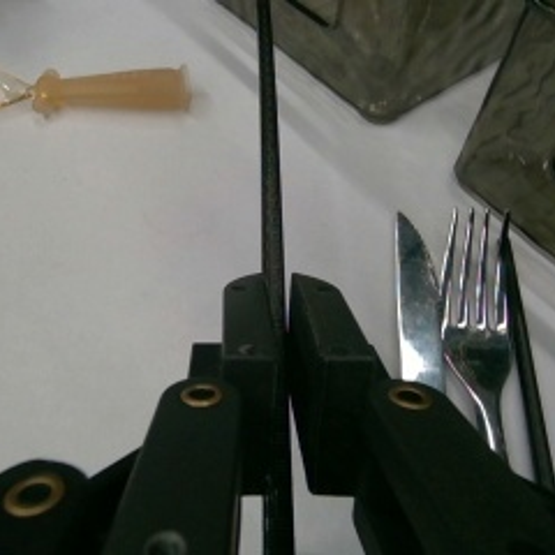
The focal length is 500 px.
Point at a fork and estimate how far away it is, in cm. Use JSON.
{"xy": [477, 345], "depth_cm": 17.1}
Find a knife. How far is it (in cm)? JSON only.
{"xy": [419, 294], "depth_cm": 18.2}
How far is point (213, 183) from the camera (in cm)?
22.2
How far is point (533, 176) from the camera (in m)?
0.173
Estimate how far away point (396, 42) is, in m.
0.196
